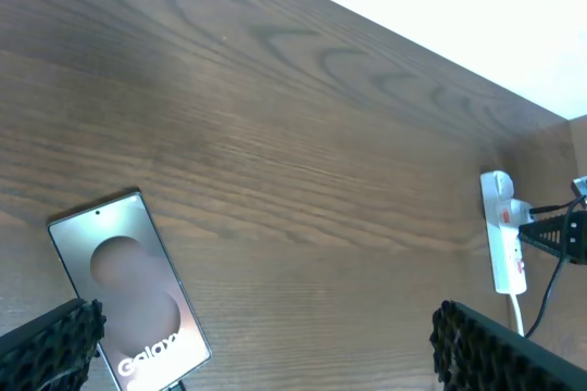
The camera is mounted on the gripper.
how far forward must the claw go to be level with the phone at [107, 240]
[A] 11.1 inches
[B] 4.2 inches
[C] 6.8 inches
[D] 18.0 inches
[C]
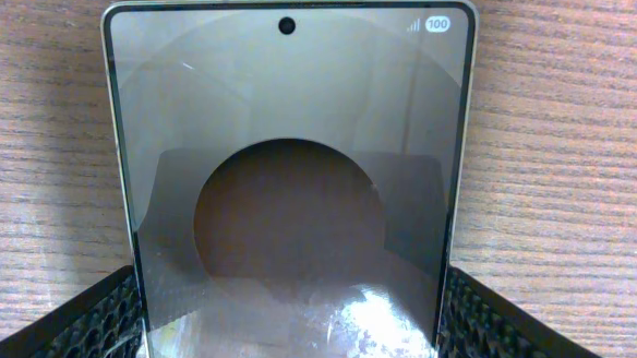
how far forward must the claw go to be level with the phone at [291, 98]
Answer in inches.
0.4 inches
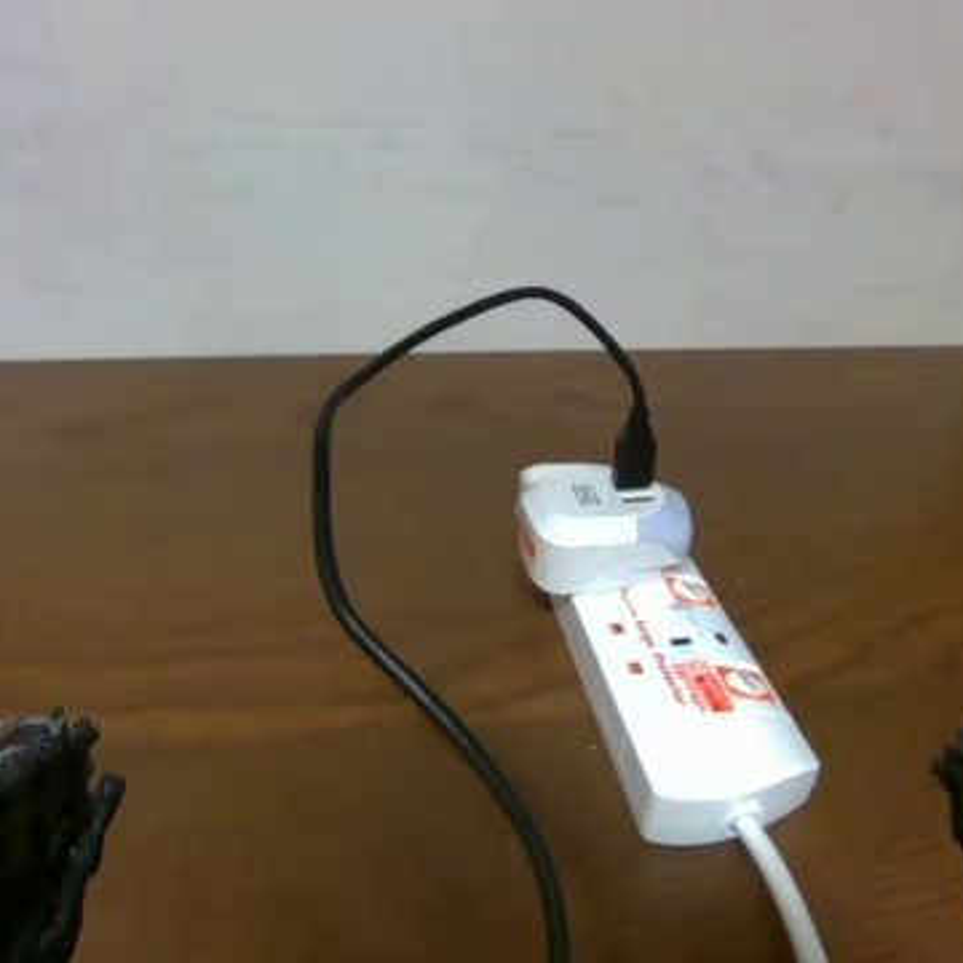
how far forward must the claw go to be level with the white elongated power strip at [710, 750]
[A] 13.0 inches
[B] 6.0 inches
[B]
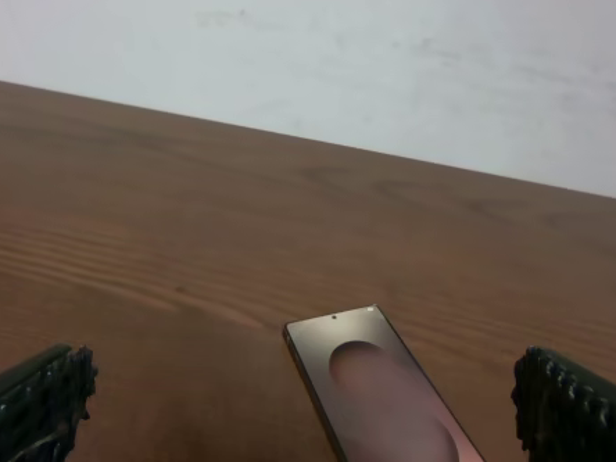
how far forward must the claw go to be level with the phone at [386, 414]
[A] 1.0 inches
[B] 9.8 inches
[C] 2.1 inches
[D] 4.6 inches
[D]
